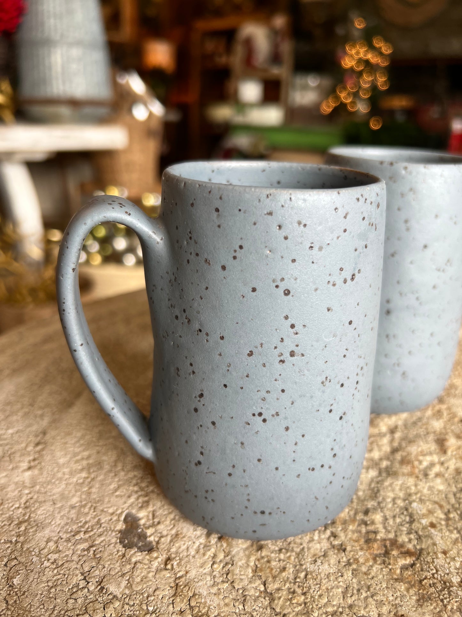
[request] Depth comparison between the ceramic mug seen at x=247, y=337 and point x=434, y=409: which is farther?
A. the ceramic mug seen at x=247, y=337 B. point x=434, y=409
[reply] B
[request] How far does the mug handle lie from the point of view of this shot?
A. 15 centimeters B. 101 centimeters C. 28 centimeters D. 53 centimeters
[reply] C
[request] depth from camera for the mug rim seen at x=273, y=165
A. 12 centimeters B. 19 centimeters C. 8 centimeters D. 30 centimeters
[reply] D
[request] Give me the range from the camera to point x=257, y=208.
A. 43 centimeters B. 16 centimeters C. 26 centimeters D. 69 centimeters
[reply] C
